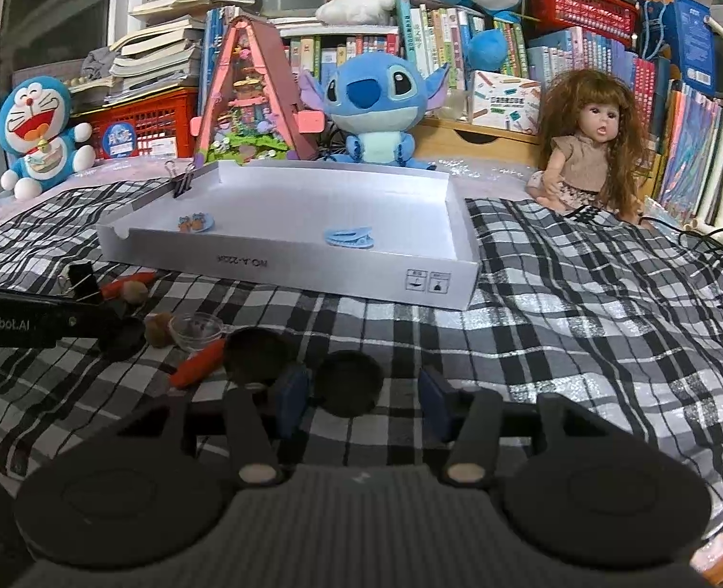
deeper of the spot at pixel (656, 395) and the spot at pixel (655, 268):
spot at pixel (655, 268)
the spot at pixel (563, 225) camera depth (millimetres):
339
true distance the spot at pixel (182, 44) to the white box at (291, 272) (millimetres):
541
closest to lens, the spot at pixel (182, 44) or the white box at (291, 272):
white box at (291, 272)
